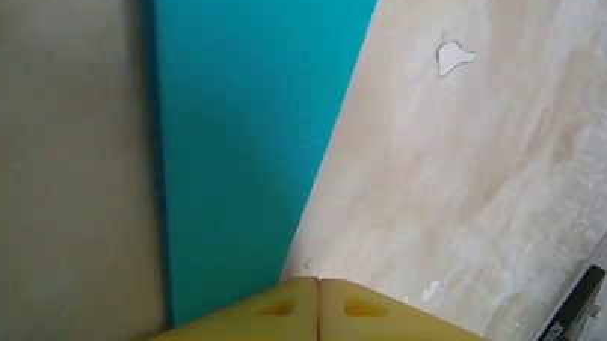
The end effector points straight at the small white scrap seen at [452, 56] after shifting 0.024 meters right and 0.030 meters up.
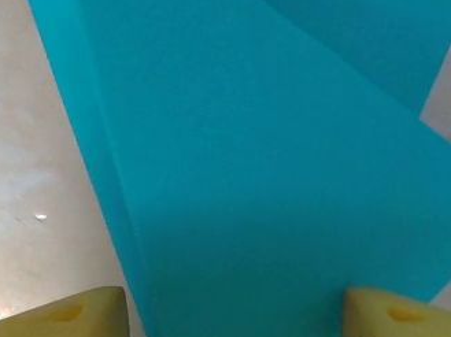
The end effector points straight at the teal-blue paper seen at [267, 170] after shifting 0.006 meters right and 0.020 meters up.
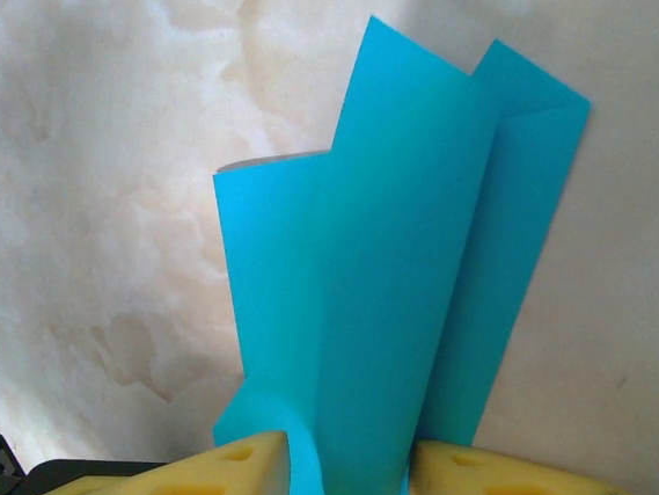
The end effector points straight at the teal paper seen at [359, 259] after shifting 0.001 meters left and 0.043 meters up.
